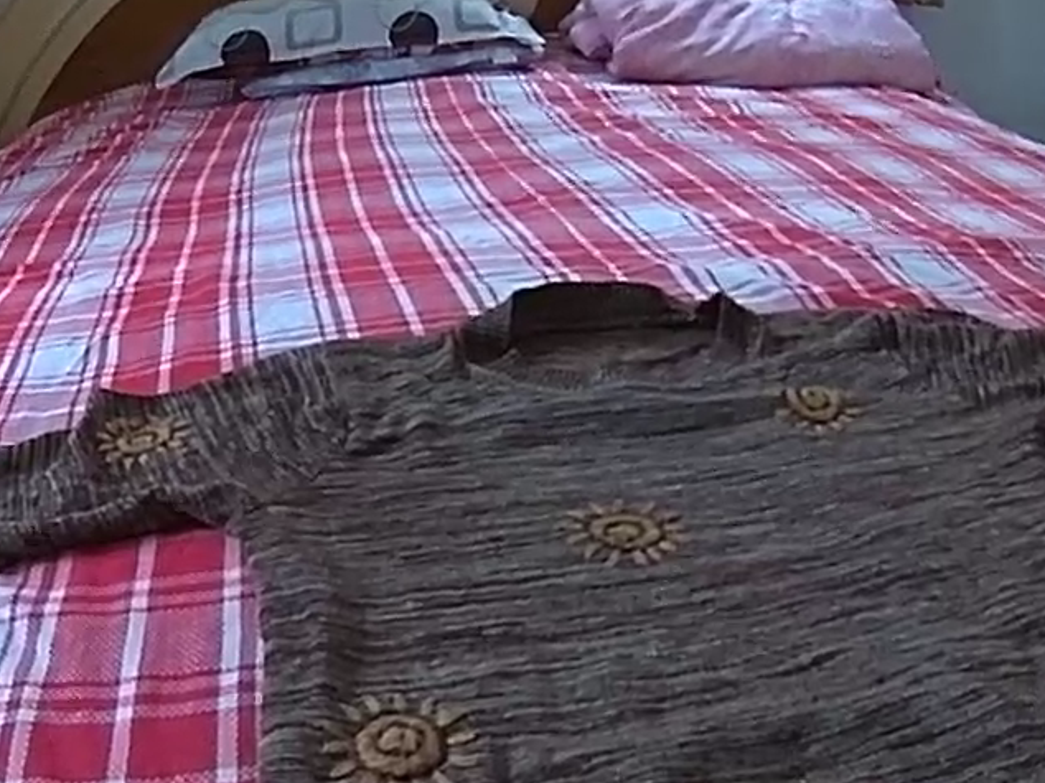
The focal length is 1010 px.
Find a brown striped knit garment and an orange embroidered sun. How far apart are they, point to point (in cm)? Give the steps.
Brown striped knit garment: pixel (620, 584), depth: about 41.0 cm
Orange embroidered sun: pixel (401, 747), depth: about 33.9 cm
Offset across the image: about 10.4 cm
Depth offset = 41.0 - 33.9 = 7.1 cm
Total distance = sqrt(offset across the image^2 + depth offset^2) = sqrt(10.4^2 + 7.1^2) = 12.6 cm
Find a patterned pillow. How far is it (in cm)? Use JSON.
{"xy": [244, 40], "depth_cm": 151.0}
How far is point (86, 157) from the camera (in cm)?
131.1
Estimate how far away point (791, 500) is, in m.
0.448
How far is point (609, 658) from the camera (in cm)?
37.0
